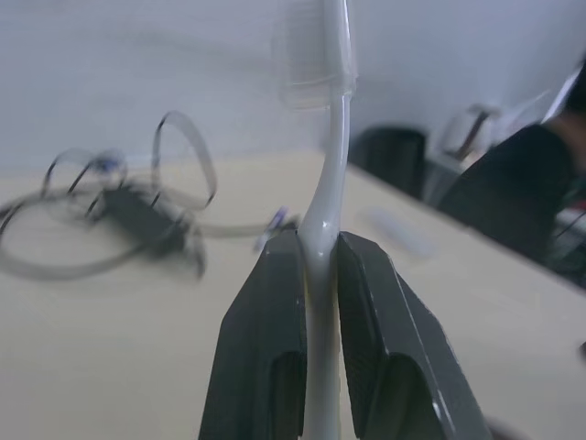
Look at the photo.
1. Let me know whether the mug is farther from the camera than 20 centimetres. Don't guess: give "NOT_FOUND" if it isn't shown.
NOT_FOUND
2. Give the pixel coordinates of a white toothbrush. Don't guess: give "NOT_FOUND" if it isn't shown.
(331, 137)
